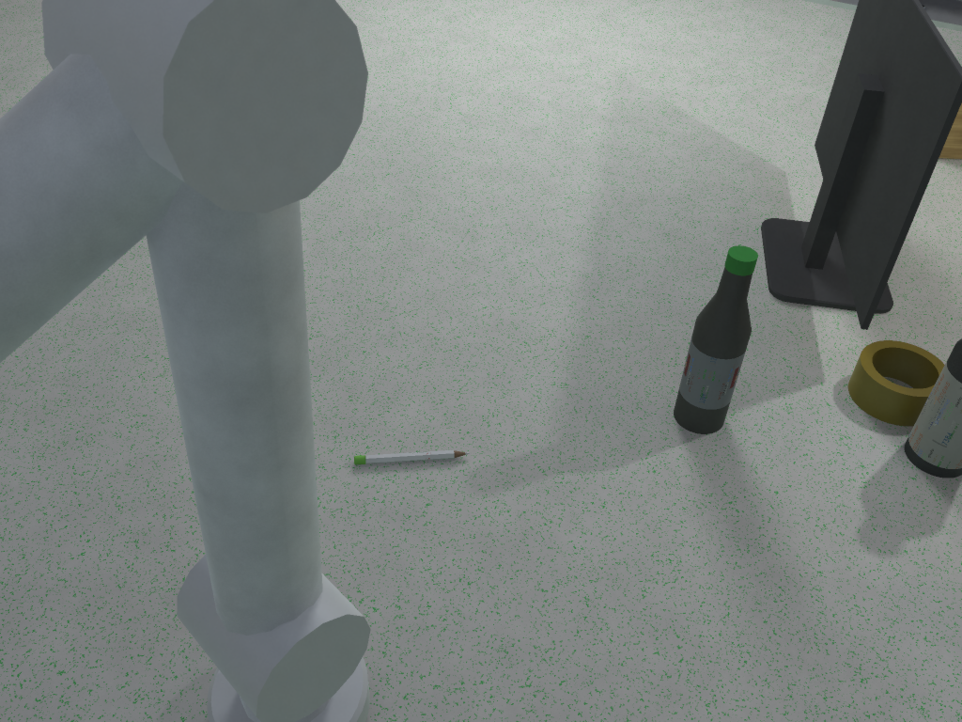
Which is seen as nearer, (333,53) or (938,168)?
(333,53)

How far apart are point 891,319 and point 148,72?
1.100 meters

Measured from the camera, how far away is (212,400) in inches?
18.11

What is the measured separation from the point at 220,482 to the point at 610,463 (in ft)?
1.789

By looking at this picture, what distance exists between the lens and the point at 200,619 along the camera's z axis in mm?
618

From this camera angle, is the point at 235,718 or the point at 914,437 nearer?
the point at 235,718

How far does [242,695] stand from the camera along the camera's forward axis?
596mm

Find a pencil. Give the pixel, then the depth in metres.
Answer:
[408, 457], 0.942 metres

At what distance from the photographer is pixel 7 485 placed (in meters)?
0.905

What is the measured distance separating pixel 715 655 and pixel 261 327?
552 mm

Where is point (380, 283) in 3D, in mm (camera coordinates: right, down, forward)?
(-142, -110, 1205)

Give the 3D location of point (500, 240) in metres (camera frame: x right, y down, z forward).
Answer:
(0.029, -0.185, 1.300)

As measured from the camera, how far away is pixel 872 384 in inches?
39.73

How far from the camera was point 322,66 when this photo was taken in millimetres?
366

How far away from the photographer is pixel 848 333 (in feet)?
3.772

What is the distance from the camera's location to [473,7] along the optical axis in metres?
2.103

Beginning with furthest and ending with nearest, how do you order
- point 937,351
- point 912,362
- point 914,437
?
point 937,351, point 912,362, point 914,437

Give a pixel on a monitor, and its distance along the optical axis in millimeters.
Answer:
[869,162], 1099 millimeters

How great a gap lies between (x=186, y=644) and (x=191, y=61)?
60.1 centimetres
